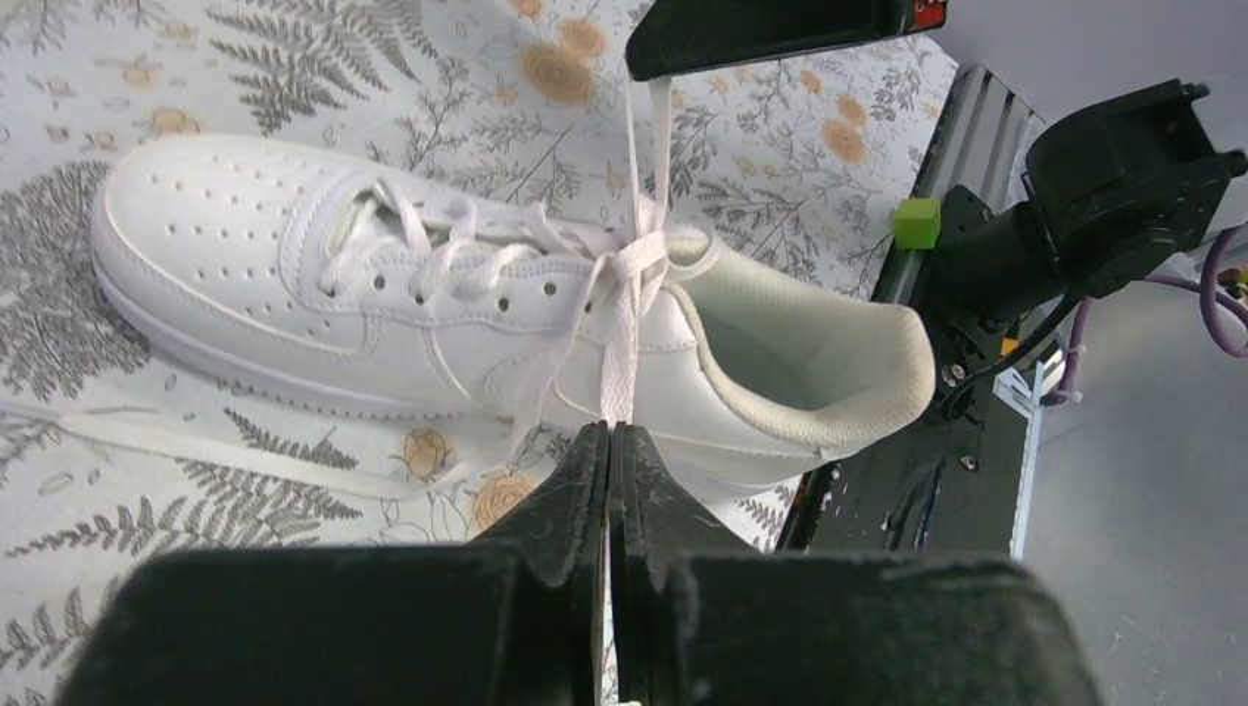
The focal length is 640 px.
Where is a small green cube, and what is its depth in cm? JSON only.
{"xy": [916, 219], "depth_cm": 42.7}
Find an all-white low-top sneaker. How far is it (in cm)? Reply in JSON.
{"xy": [365, 293], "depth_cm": 20.6}
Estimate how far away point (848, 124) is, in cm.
47.5
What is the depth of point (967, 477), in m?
0.364
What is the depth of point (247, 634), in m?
0.030
